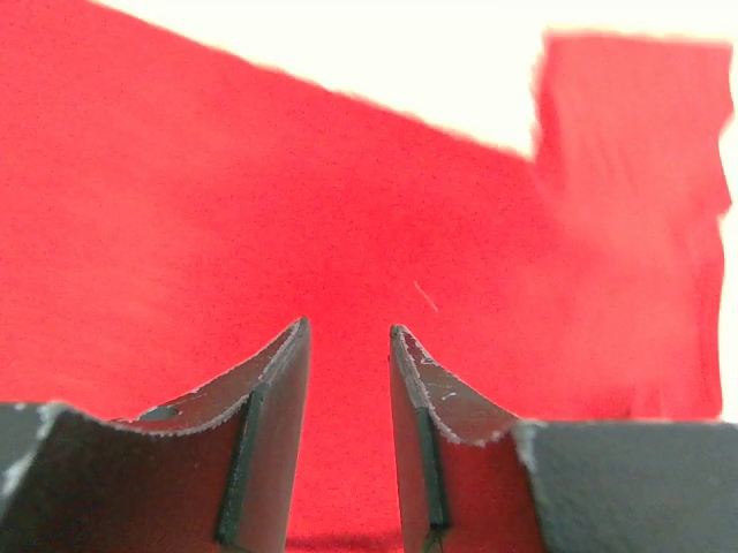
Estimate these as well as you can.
The surface at (x=269, y=468) and the surface at (x=217, y=207): how much farther off is the second one? (in centimeters) Number only. Answer: 13.0
Say which is nearer to the lens: the surface at (x=206, y=533) or the surface at (x=17, y=399). Answer: surface at (x=206, y=533)
What's nearer the camera in this picture, the surface at (x=524, y=152) or the surface at (x=209, y=519)? Answer: surface at (x=209, y=519)
Compute the depth of the surface at (x=565, y=54) in camera coordinates. (in centimeters) Number only. Answer: 27.4
